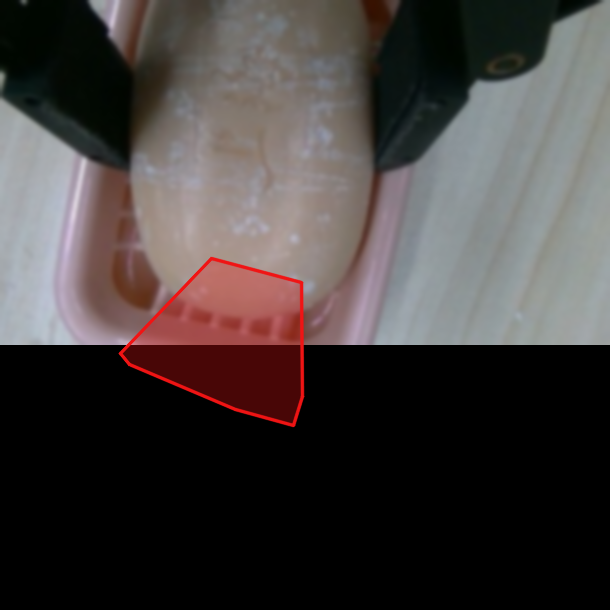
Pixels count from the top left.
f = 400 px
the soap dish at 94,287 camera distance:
10.7 cm
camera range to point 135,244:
11.6 cm
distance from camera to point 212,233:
7.7 cm
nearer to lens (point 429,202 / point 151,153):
Point 151,153
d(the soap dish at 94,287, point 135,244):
1.5 cm
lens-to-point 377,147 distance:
8.6 cm
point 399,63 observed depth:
7.5 cm
